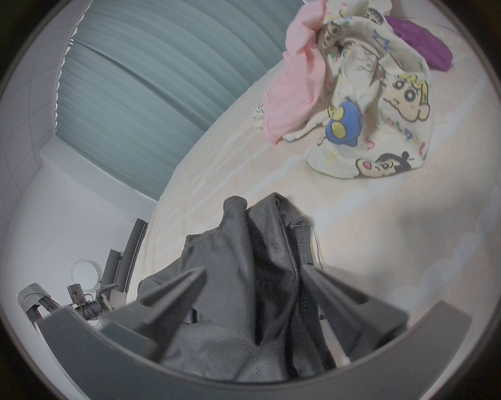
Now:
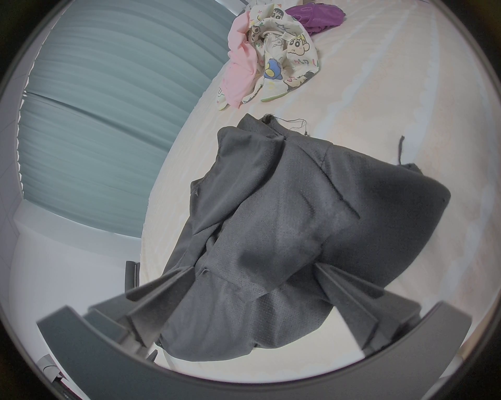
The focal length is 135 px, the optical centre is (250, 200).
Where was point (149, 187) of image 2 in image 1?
[178, 159]
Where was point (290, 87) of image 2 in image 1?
[360, 175]
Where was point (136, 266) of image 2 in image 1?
[144, 225]
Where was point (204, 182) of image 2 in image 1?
[199, 245]
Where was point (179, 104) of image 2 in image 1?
[226, 86]
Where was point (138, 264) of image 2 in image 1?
[146, 225]
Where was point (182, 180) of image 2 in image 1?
[195, 191]
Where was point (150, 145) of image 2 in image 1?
[189, 120]
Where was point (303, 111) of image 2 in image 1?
[354, 254]
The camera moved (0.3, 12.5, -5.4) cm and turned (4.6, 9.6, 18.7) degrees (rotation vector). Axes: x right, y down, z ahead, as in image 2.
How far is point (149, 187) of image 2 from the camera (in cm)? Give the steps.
Same point in image 1: (178, 159)
Lens distortion: too large to triangulate
Depth ≈ 155.2 cm
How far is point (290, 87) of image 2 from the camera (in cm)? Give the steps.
Same point in image 1: (360, 175)
Lens distortion: too large to triangulate
Depth ≈ 15.4 cm
